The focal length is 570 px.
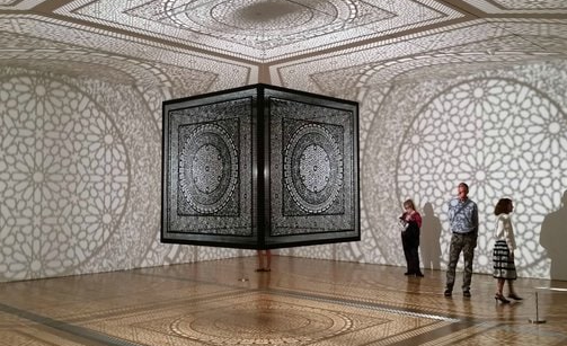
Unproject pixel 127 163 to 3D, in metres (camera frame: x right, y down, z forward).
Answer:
(-2.27, -0.13, 8.30)

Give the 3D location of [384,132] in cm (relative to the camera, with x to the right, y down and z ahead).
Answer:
(155, -62, 867)

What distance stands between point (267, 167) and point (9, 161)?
5.01m

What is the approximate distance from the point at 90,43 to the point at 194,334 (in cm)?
350

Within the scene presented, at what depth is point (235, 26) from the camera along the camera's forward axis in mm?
5761

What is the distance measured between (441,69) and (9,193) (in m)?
5.70

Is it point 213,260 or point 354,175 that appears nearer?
point 354,175

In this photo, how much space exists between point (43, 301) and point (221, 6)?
11.0 feet

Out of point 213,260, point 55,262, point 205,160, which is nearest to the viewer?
point 205,160

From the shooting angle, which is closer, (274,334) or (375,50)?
(274,334)

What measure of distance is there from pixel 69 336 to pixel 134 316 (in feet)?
2.55

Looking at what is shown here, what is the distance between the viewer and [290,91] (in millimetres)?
3394

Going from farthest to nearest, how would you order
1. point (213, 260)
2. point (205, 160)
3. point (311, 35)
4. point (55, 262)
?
point (213, 260) → point (55, 262) → point (311, 35) → point (205, 160)

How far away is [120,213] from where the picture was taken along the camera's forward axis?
322 inches

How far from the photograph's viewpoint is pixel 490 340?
3932 millimetres

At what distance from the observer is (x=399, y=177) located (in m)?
8.45

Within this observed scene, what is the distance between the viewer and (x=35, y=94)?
730 centimetres

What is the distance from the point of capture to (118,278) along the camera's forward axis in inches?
286

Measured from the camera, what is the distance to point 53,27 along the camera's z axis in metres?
5.53

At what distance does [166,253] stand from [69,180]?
1913 millimetres

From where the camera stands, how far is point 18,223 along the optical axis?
7116 millimetres

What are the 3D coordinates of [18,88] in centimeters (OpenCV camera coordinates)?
(-331, -106, 714)

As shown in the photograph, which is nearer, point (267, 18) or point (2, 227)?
point (267, 18)
